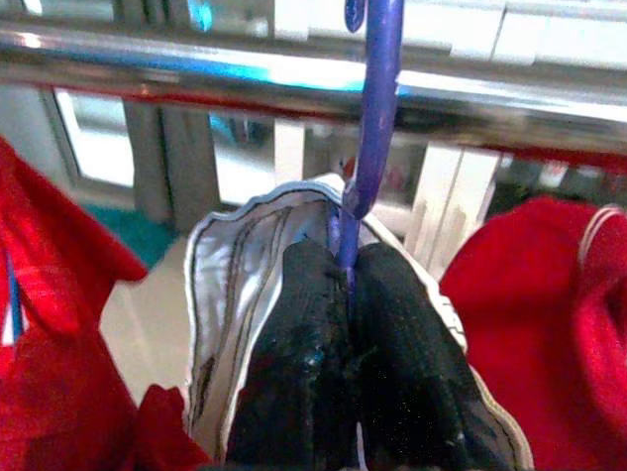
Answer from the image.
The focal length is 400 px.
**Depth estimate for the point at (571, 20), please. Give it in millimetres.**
approx. 553 mm

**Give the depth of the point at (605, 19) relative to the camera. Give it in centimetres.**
approx. 54 cm

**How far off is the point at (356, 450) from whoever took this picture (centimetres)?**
approx. 7 cm

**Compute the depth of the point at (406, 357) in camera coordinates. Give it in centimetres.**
approx. 6 cm

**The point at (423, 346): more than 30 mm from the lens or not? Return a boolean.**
true

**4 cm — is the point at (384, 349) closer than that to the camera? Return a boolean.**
false

